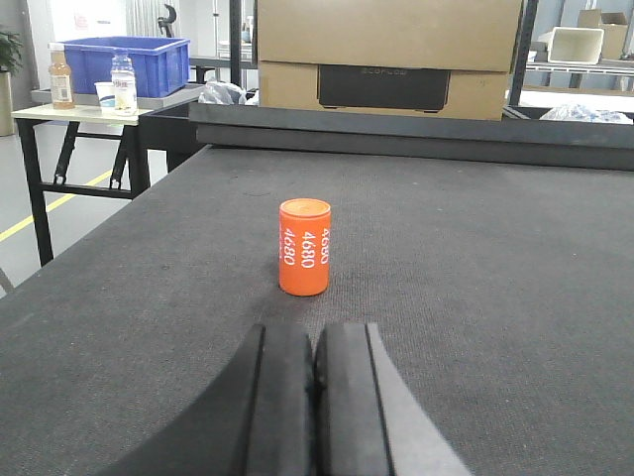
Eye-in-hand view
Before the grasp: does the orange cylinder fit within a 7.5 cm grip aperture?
Yes

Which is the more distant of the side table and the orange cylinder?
side table

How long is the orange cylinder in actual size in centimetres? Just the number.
9

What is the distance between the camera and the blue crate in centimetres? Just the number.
153

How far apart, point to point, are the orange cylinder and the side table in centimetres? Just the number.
127

